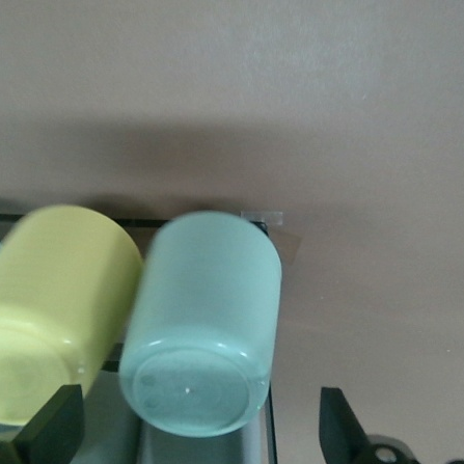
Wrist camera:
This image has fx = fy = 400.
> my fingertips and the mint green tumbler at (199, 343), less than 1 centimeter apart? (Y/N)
N.
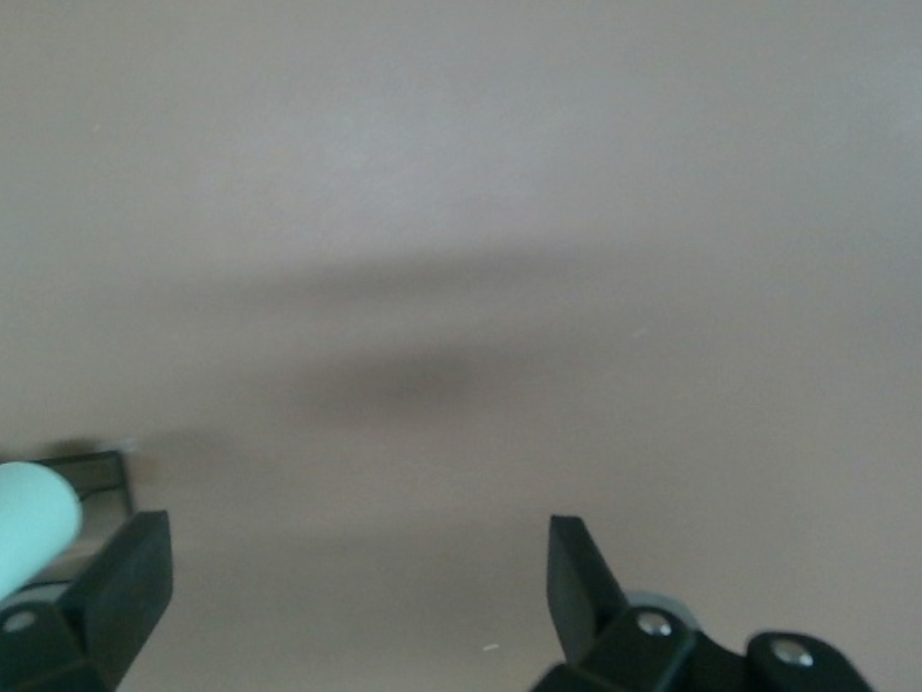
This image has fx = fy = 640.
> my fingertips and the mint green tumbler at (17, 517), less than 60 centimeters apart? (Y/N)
Y.
